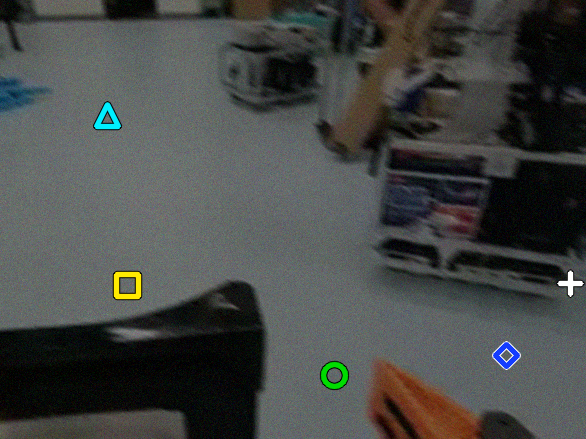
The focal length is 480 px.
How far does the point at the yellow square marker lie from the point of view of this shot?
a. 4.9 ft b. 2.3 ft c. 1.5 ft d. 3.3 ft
a.

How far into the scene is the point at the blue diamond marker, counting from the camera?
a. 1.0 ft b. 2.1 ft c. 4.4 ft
c.

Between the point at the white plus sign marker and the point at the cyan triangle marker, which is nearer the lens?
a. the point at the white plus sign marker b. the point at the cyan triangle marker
a.

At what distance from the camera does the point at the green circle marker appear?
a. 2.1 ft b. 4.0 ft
b.

